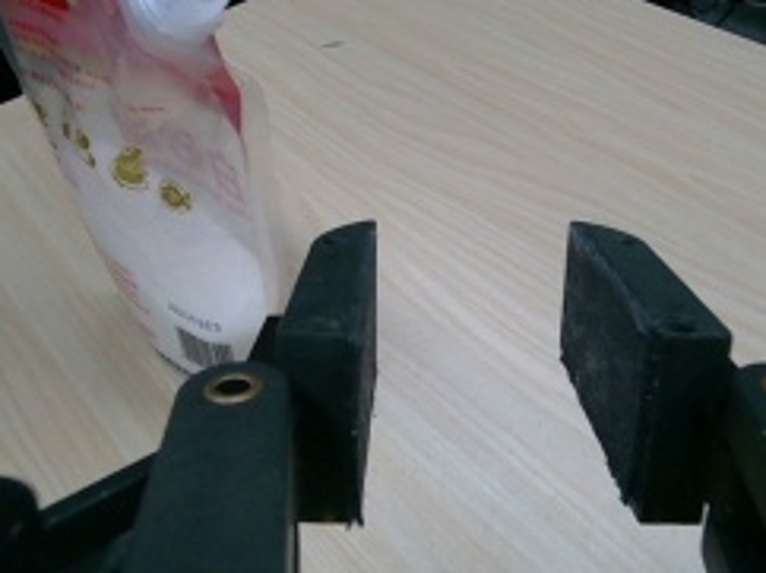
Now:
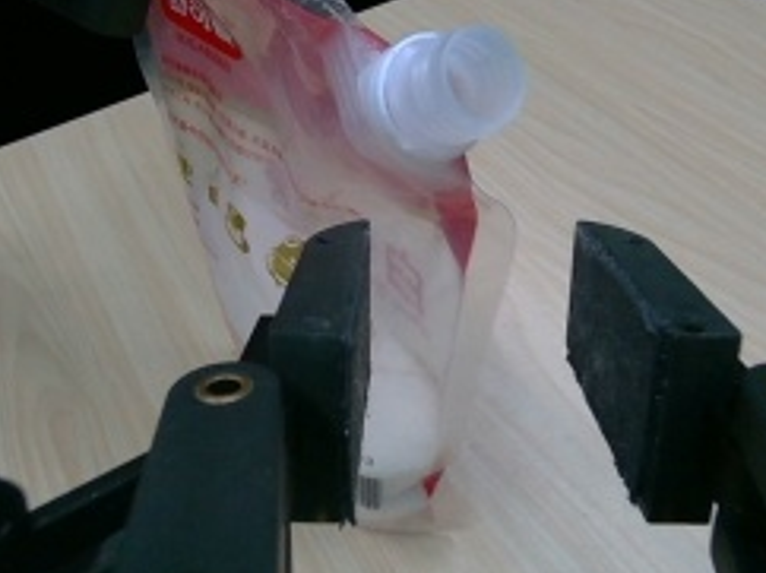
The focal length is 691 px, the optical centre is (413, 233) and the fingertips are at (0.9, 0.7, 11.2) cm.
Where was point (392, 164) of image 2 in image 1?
[166, 53]
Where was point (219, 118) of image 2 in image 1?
[60, 62]
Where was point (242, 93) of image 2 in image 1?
[72, 36]
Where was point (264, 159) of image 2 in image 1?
[96, 86]
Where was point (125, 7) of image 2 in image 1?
out of view
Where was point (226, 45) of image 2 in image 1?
[54, 0]
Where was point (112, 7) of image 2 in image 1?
out of view
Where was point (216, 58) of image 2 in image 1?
[50, 13]
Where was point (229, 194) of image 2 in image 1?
[76, 122]
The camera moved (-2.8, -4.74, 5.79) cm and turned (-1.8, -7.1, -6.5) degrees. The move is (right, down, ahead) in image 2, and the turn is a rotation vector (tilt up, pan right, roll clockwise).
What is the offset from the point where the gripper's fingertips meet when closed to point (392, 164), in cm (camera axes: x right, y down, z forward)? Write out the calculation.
Same point in image 1: (166, 53)
Lens distortion: small
Without the rotation = (166, 53) rotated by (1.8, 7.1, 6.5) degrees = (279, 15)
Shift in y = 15 - 164 = -149 px
Pixels from centre = 15 - 233 = -218 px
Depth = (focal length · move down - pixels from centre · move ahead) / shift = (691 · (-4.74) - (-218) · 5.79) / (-149) = (-3275.34 - (-1262.22)) / (-149) = -2013.12 / (-149) = 13.5 cm
Right of the camera = (x - centre x) · depth / focal length = (392 - 413) · 13.5 / 691 = -0.4 cm
Down from the camera = (y - centre y) · depth / focal length = (164 - 233) · 13.5 / 691 = -1.3 cm
From the fingertips = (right, down, depth) - fingertips = (-0.4, -1.3, 13.5) - (0.9, 0.7, 11.2) = (-1.3, -2.0, 2.3) cm
Between the fingers? no
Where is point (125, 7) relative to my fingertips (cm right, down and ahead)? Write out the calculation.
Same point in image 1: out of view, so can't triangulate
Estimated depth ≈ 17.2 cm
Right of the camera = (x - centre x) · depth / focal length = (125 - 413) · 17.2 / 691 = -7.2 cm
Down from the camera = (y - centre y) · depth / focal length = (7 - 233) · 17.2 / 691 = -5.6 cm
From the fingertips = (right, down, depth) - fingertips = (-7.2, -5.6, 17.2) - (0.9, 0.7, 11.2) = (-8.1, -6.3, 6.0) cm
Between the fingers? no
